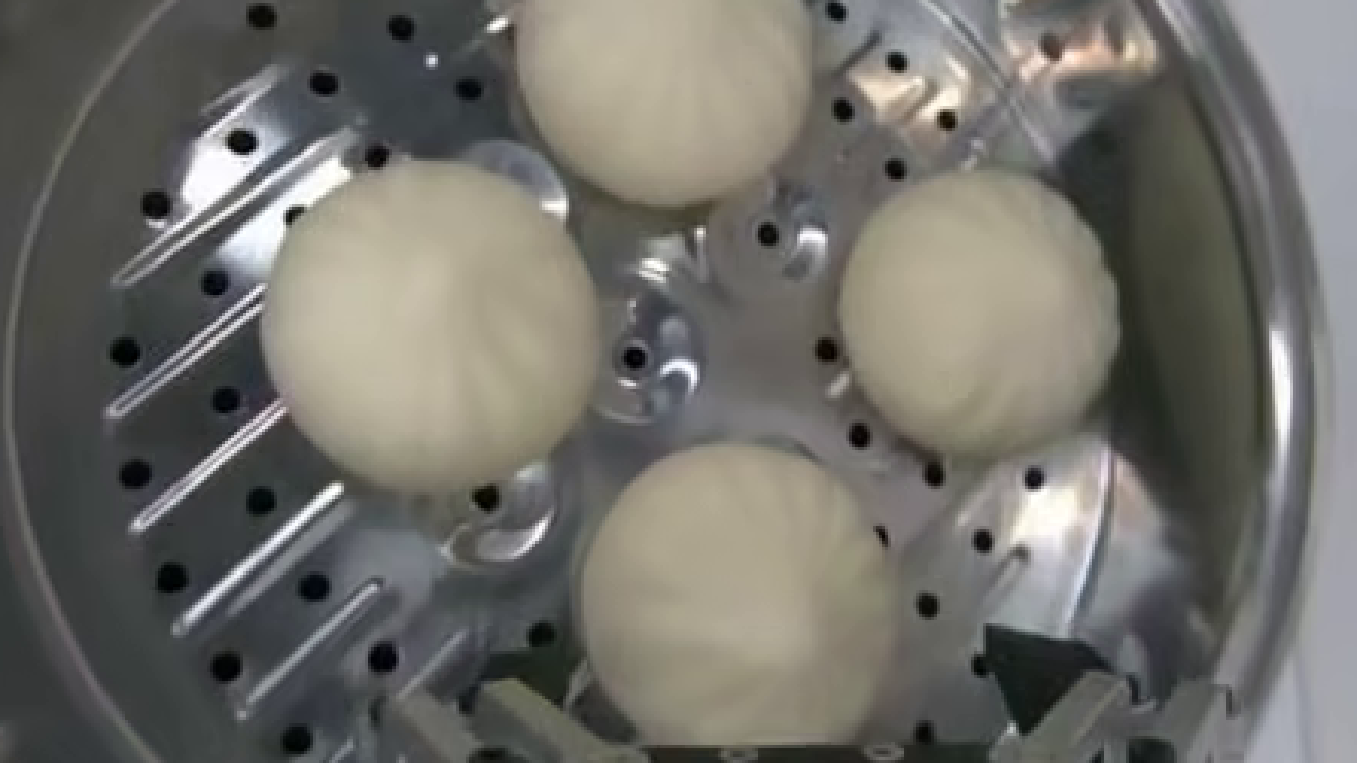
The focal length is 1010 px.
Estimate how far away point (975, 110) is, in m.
0.282
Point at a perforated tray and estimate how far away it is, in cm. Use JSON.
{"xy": [217, 606], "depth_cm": 22.5}
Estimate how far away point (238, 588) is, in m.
0.226
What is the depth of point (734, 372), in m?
0.264
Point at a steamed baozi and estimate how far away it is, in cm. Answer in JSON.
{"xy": [664, 47], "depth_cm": 22.7}
